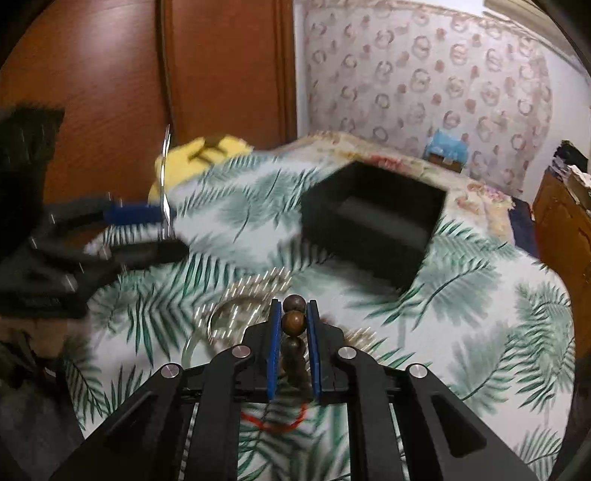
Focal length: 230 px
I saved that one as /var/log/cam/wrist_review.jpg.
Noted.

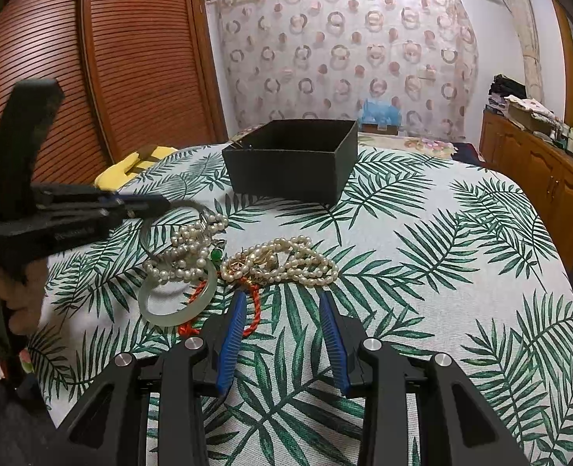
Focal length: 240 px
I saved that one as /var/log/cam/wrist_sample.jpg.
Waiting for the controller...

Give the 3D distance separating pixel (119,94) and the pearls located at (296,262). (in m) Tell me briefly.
Roughly 1.062 m in a straight line.
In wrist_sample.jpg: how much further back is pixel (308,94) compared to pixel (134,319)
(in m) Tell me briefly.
Roughly 1.744 m.
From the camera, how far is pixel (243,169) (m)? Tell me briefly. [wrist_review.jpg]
Roughly 0.416 m.
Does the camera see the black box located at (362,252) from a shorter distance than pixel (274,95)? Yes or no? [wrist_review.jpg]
yes
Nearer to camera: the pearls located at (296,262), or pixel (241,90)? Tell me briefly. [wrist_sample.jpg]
The pearls located at (296,262), by the look of it.
